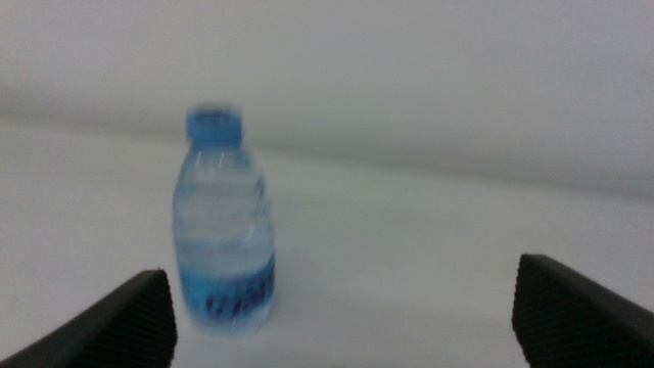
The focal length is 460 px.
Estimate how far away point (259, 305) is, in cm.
31.3
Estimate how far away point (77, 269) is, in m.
0.37
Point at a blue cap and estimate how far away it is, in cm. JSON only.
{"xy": [212, 118], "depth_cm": 25.9}
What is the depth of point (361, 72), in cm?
56.8
